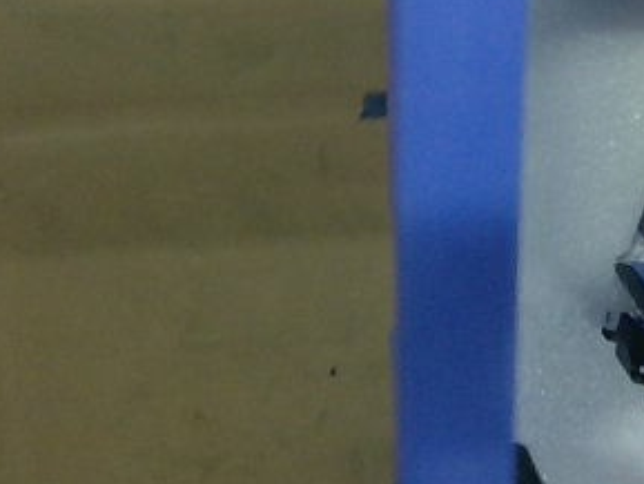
Ranking the surface at x=290, y=103 and the surface at x=25, y=478 by depth, the farther comes out as the surface at x=25, y=478.
The surface at x=206, y=357 has a depth from the camera of 16.1in.
The camera is separated from the surface at x=364, y=291 by 15.7in.
